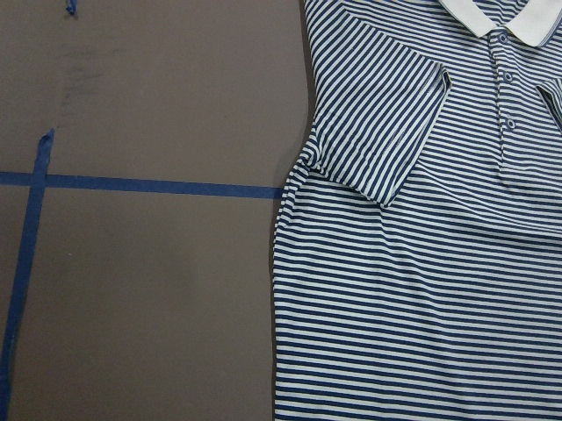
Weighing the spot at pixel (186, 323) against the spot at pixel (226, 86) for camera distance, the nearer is the spot at pixel (186, 323).
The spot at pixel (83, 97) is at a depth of 328 millimeters.
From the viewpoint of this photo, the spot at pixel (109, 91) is 333 millimeters away.
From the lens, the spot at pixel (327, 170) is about 343 millimeters away.
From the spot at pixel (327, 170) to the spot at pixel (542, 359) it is 234 millimeters.
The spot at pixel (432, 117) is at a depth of 376 millimeters.
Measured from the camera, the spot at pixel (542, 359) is 332 millimeters away.
